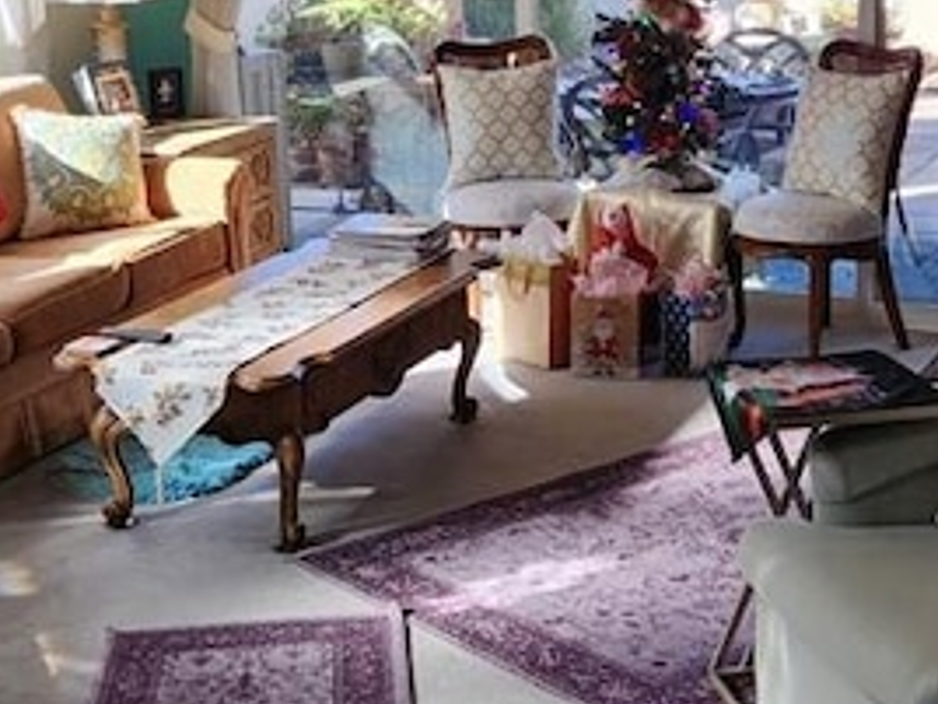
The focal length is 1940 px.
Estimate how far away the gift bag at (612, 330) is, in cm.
593.8
